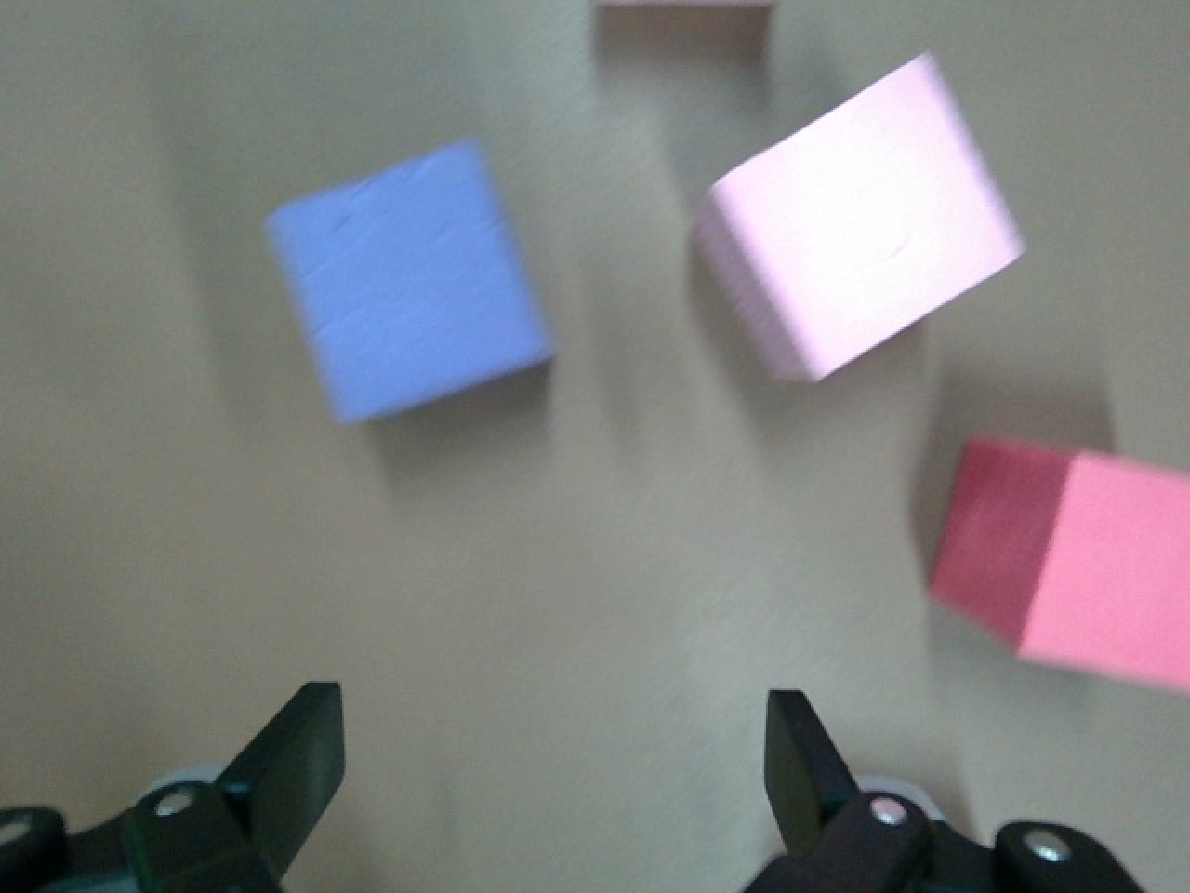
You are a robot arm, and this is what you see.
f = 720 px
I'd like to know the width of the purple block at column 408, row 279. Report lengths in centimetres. 6.1 cm.
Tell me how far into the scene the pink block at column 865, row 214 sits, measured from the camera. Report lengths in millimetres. 191 mm.
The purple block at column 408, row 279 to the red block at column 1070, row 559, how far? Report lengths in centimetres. 19.9 cm.
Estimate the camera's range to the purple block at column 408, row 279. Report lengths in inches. 7.6 in.
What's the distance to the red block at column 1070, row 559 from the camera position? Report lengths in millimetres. 201 mm.
